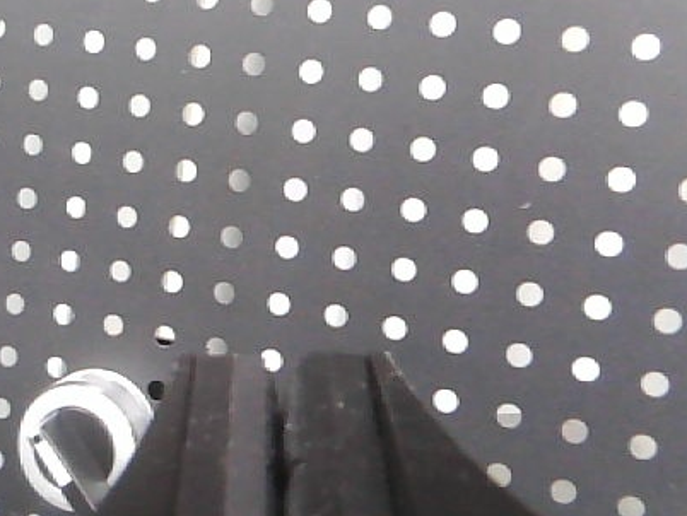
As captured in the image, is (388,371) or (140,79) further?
(140,79)

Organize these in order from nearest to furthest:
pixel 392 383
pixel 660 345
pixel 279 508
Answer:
pixel 279 508, pixel 392 383, pixel 660 345

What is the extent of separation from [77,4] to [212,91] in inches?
1.91

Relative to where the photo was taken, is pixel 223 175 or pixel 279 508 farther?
pixel 223 175

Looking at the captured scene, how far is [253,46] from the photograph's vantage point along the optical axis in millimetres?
229

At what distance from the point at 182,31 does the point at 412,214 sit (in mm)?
82

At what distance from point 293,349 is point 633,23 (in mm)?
123

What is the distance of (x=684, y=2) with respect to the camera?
21.2 cm

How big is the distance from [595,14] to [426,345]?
3.76 inches

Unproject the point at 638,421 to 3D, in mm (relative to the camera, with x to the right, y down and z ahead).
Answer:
(74, 41, 227)

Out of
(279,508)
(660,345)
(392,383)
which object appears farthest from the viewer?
(660,345)

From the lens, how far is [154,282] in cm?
24.3

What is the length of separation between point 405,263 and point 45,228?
0.106 meters

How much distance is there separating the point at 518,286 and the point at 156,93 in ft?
0.368

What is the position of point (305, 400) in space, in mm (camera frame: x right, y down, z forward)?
(-5, 17, 100)

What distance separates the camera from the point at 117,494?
0.083 meters

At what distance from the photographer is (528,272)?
0.225 meters

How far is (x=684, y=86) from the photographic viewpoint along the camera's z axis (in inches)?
8.45

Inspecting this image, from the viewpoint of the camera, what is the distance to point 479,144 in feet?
0.733

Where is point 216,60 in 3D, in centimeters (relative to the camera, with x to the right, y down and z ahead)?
(-3.5, -5.5, 23.1)

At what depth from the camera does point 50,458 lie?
0.236 m

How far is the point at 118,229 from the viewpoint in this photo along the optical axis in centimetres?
24.2

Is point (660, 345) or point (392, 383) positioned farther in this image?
point (660, 345)
